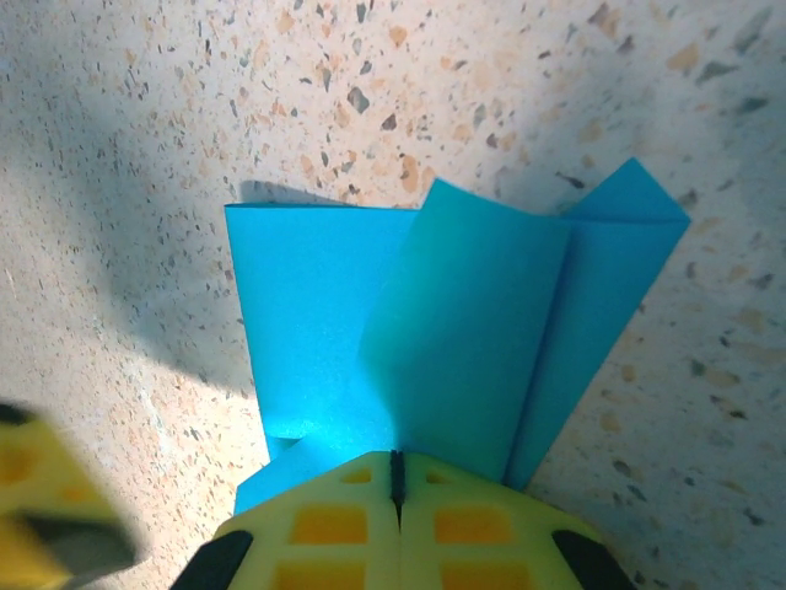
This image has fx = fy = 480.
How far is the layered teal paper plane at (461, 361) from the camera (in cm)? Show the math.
Physical size ≈ 4.7 cm
Opposite edges: (446, 183), (471, 471)
Apparent size = √((471 − 446)² + (471 − 183)²) = 289 px
Distance = focal length × physical size / apparent size = 480 × 4.7 / 289 = 7.8 cm
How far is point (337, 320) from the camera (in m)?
0.093
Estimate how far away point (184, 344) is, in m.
0.144
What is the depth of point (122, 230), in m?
0.152
